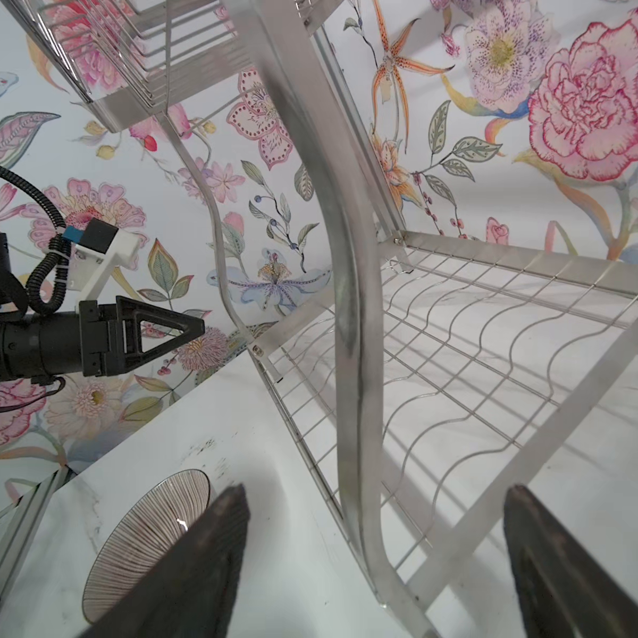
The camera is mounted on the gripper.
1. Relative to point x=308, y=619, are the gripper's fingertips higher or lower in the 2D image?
The gripper's fingertips are higher in the 2D image.
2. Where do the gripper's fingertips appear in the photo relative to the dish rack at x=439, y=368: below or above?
The gripper's fingertips appear below the dish rack at x=439, y=368 in the photo.
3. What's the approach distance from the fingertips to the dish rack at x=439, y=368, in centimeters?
It's 25.3 centimeters.
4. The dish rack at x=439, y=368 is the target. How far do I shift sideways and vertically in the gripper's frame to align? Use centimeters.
The alignment correction needed for the dish rack at x=439, y=368 in the end effector's frame is 7.8 centimeters to the right and 14.7 centimeters down.
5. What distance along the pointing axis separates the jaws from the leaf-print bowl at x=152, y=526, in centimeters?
Estimated 15.7 centimeters.
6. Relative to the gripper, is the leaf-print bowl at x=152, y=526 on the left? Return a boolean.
true
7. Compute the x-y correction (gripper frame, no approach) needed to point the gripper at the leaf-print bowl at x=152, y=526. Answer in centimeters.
Aligning the claw with the leaf-print bowl at x=152, y=526 in the gripper frame takes 21.0 centimeters to the left and 25.0 centimeters down.
